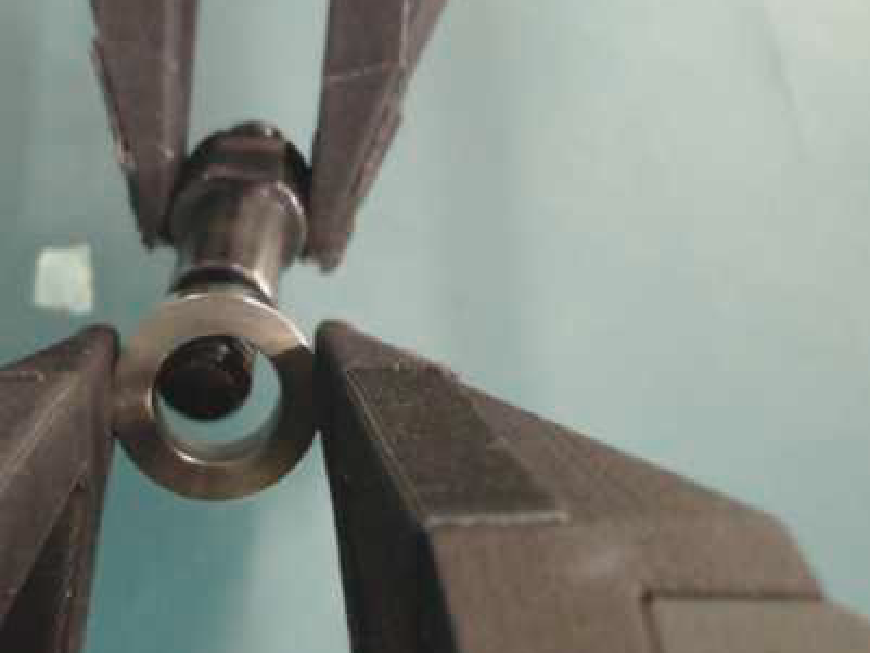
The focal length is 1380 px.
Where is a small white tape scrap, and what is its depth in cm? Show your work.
Position in the image: (66, 280)
Edges: (33, 279), (94, 279)
Size in the image = 94 − 33 = 61 px
Physical size ≈ 1.2 cm
Depth = focal length × physical size ÷ size in the image = 1380 × 1.2 ÷ 61 = 27.1 cm
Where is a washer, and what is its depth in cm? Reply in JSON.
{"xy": [213, 469], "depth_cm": 16.1}
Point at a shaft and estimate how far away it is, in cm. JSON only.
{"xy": [235, 220], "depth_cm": 16.2}
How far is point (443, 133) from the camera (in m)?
0.320
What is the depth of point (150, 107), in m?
0.170
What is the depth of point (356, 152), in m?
0.171
